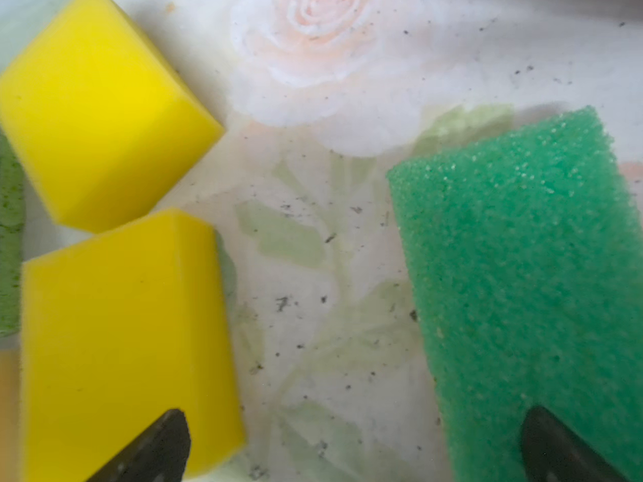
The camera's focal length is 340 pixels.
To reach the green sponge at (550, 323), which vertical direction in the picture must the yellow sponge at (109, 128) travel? Down
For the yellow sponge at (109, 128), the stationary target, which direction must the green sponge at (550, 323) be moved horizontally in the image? Left
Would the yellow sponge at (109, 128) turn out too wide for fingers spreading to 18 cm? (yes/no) No
